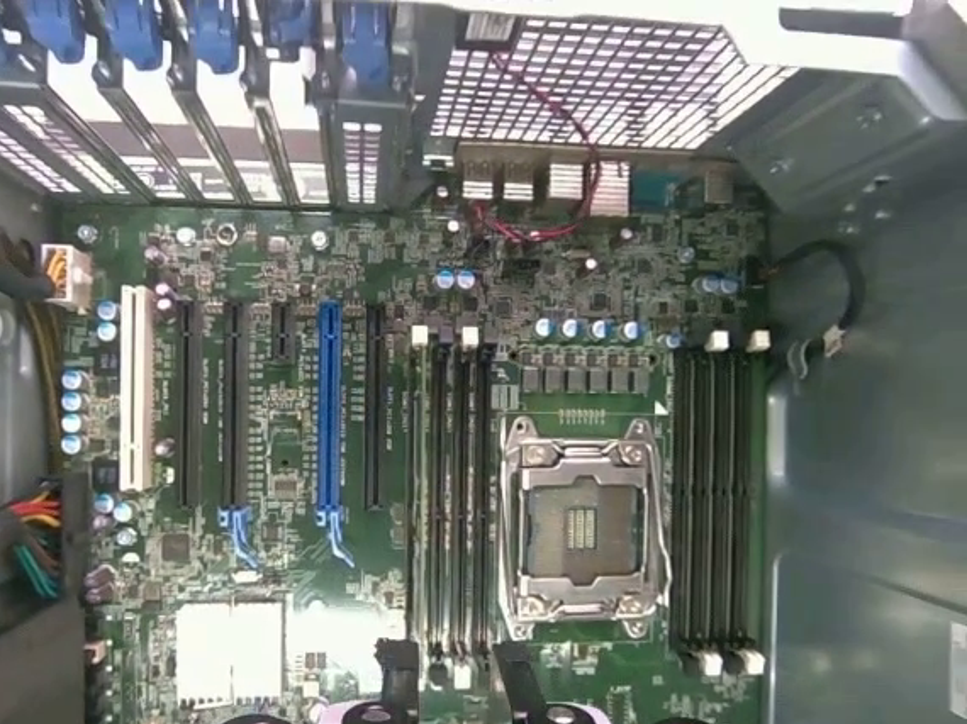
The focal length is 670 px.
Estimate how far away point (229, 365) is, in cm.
29.2
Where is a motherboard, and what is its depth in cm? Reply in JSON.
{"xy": [353, 431], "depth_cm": 30.2}
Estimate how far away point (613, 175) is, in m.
0.283
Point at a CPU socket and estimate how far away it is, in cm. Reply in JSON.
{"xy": [584, 558], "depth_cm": 31.0}
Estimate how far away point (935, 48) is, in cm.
18.0
